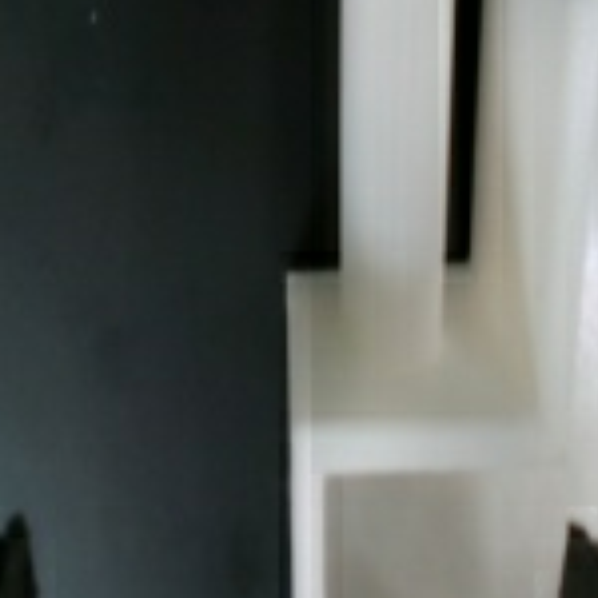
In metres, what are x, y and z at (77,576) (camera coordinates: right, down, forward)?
(-0.043, 0.030, 0.122)

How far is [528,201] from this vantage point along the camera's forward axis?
8.5 cm

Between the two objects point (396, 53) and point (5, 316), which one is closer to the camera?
point (396, 53)

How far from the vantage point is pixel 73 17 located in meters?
0.097

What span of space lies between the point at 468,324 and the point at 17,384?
7.8cm

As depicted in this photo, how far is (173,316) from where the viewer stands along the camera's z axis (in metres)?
0.110

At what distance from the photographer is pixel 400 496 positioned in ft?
0.393

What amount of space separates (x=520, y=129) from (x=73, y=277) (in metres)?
0.073

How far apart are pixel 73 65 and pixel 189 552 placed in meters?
0.056

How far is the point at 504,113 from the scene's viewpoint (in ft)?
0.306

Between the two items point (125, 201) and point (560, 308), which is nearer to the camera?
point (560, 308)

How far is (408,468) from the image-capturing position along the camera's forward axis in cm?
8.2

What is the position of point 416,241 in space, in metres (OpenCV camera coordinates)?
(0.016, -0.005, 0.088)

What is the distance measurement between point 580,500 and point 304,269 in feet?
0.189

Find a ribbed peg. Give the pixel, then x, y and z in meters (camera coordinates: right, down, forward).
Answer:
[392,5], at (0.012, -0.021, 0.081)

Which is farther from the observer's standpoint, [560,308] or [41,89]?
[41,89]

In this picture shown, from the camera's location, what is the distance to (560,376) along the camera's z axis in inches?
3.16

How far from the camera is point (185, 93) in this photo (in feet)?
0.332
